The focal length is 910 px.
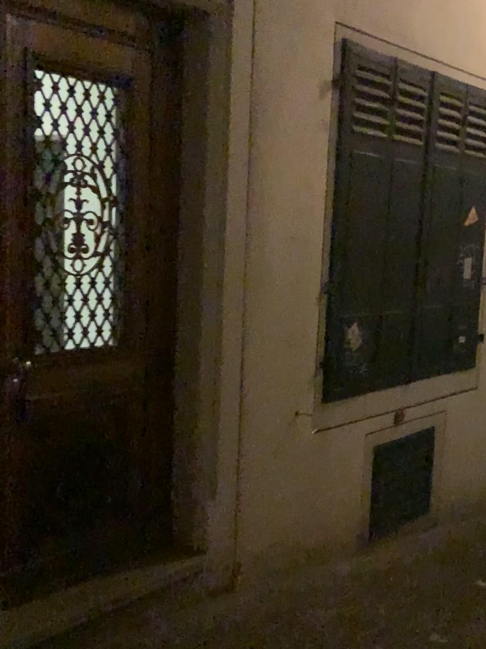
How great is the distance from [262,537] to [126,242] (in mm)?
1770

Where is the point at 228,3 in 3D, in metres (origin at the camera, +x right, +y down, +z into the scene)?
(-0.06, -1.48, 4.24)

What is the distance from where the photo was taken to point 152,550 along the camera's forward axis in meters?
4.41

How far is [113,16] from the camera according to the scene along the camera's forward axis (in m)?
3.96

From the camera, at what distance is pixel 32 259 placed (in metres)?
3.71

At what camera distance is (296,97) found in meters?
4.76

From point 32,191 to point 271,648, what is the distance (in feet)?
7.13

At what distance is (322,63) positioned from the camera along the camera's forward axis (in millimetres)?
4911

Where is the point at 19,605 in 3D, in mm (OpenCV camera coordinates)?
(-922, 1163, 3779)

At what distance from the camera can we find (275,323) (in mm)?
4743

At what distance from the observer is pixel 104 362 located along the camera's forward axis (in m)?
4.17

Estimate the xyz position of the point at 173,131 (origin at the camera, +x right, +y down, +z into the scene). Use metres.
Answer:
(-0.32, -0.89, 4.27)

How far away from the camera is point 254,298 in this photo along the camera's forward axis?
4.61 meters

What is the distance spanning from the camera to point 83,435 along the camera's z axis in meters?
4.08
